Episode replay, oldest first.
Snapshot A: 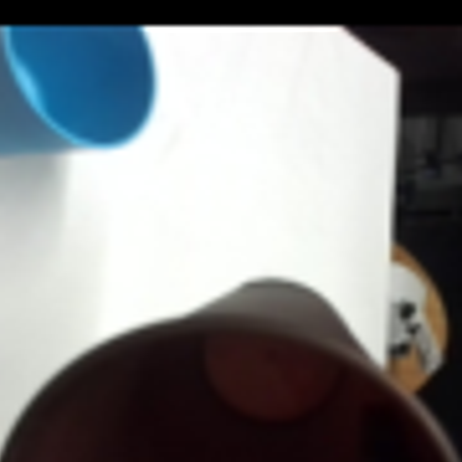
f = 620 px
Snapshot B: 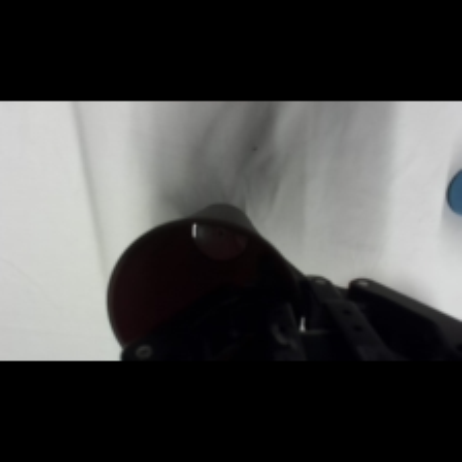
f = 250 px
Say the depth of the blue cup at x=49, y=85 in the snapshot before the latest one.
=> 0.376 metres.
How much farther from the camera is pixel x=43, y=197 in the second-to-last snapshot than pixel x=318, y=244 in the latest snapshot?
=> 0.095 metres.
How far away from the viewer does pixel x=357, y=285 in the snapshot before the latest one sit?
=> 0.596 metres.
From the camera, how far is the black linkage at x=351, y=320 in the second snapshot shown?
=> 0.088 metres.
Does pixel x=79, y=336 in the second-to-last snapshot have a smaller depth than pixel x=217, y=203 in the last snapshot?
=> No.
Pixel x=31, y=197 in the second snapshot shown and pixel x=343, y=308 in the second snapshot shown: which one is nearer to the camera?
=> Pixel x=343, y=308 in the second snapshot shown.
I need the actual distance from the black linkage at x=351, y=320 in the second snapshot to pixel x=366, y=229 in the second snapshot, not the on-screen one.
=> 0.218 metres.
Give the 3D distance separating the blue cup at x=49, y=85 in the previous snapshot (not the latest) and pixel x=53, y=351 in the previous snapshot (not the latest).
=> 0.147 metres.
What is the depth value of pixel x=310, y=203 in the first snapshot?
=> 0.555 metres.
